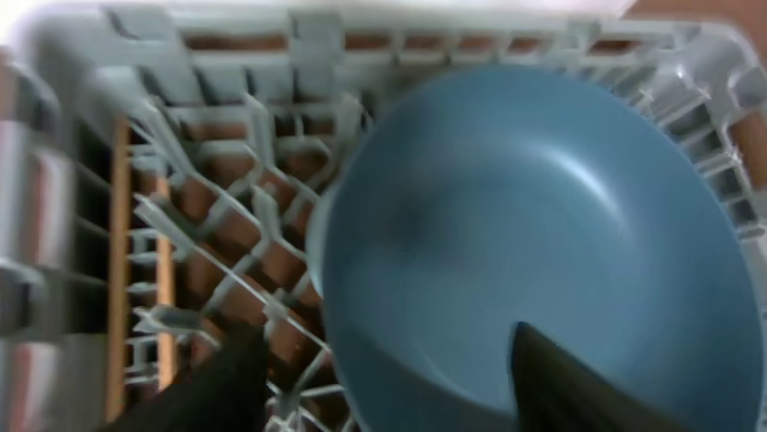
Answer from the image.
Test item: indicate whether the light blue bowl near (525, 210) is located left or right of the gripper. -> right
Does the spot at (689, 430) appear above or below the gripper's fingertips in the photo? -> below
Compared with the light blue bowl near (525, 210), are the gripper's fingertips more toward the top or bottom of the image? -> bottom
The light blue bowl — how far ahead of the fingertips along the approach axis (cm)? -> 12.9
